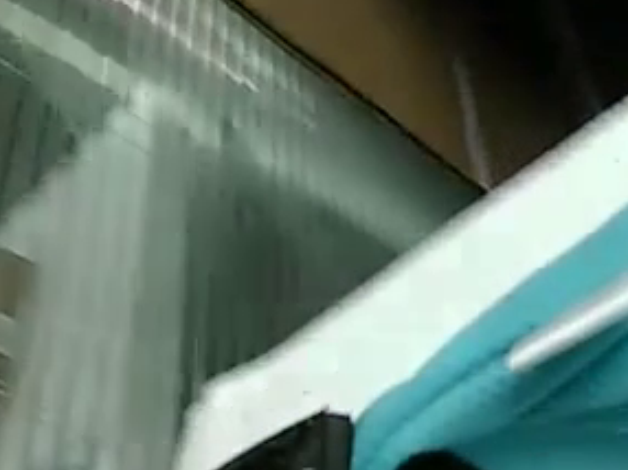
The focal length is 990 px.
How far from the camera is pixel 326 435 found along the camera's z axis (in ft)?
0.41

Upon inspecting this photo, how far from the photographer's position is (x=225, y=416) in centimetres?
74.9

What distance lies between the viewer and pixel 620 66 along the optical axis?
71.68 inches

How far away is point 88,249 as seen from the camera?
3.231 ft

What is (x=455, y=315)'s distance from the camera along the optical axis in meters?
0.60

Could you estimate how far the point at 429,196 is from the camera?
147.2 cm

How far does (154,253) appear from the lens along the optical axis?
1037 mm

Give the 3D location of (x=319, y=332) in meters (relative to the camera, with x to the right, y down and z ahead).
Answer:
(0.004, 0.070, 0.709)

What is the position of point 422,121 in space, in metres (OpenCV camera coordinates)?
(0.171, -0.177, 1.562)

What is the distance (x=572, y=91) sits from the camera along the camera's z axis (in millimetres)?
1904

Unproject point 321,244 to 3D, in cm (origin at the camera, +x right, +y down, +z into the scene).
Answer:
(1.0, 1.2, 122.3)

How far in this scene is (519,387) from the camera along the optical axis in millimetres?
122
